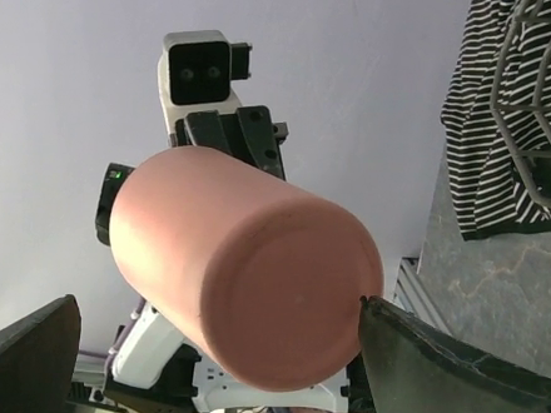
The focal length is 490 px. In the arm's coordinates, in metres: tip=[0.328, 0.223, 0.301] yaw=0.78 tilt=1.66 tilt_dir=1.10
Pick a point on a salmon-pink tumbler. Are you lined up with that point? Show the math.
Salmon-pink tumbler: pixel (261, 268)
Going straight down, the gripper lands at: (292, 316)
Offset right in the picture ≈ 0.009 m (measured in the arm's xy plane; from this camera angle, the point appears left of the landing spot)
Offset up in the picture ≈ -0.016 m (measured in the arm's xy plane; from this camera angle, the point appears above the landing spot)
Picture right, in the arm's axes = (cos(yaw), sin(yaw)) = (cos(0.78), sin(0.78)) = (0.711, 0.703)
Picture up, in the arm's axes = (-sin(yaw), cos(yaw)) = (-0.703, 0.711)
Move = offset right × picture right + offset up × picture up = 0.009 × (0.711, 0.703) + (-0.016) × (-0.703, 0.711) = (0.018, -0.005) m
Target = tip + move = (0.328, 0.223) + (0.018, -0.005) = (0.346, 0.218) m
Length of the move = √(0.018² + (-0.005)²) = 0.019 m
Lined up (within 0.02 m)? 0.019 < 0.02, so yes
